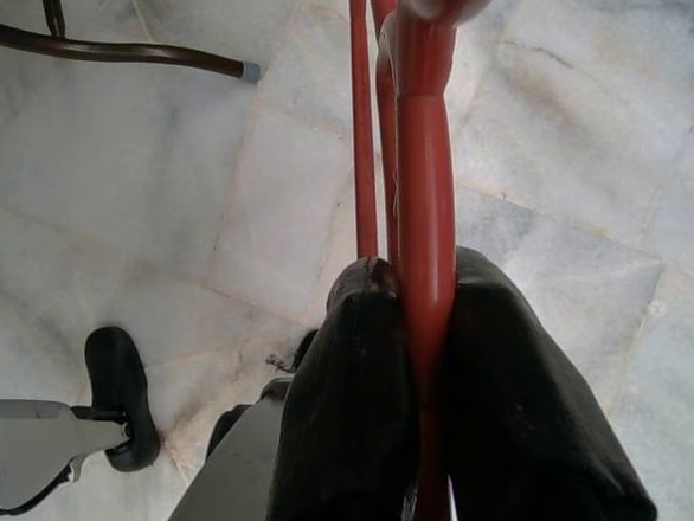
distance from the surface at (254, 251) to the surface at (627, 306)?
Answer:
50.8 cm
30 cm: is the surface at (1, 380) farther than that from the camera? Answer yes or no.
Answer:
yes
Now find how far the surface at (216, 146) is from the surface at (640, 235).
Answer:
58.8 cm
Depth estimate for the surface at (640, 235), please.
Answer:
65.7 cm
